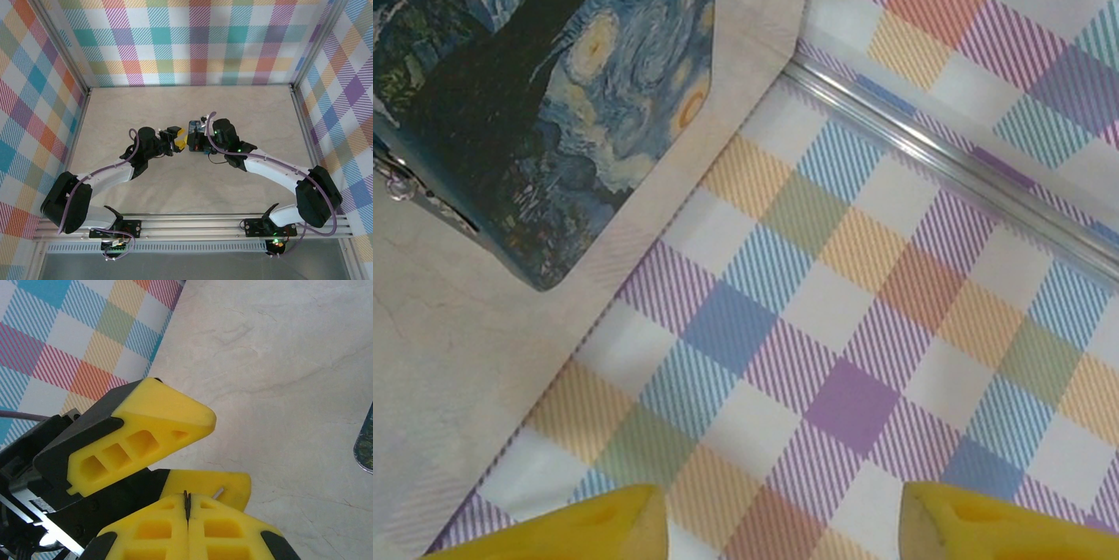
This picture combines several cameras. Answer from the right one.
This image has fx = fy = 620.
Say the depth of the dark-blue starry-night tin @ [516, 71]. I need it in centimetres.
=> The dark-blue starry-night tin @ [516, 71] sits about 16.0cm away.
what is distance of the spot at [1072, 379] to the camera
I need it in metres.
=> Maybe 0.762m.
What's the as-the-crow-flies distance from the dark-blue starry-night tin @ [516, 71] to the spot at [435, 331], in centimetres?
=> ~25.7cm
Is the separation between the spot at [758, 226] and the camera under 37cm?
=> no
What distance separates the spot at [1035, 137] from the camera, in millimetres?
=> 693mm, roughly.
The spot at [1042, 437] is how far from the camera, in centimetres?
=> I'd estimate 74.3cm.
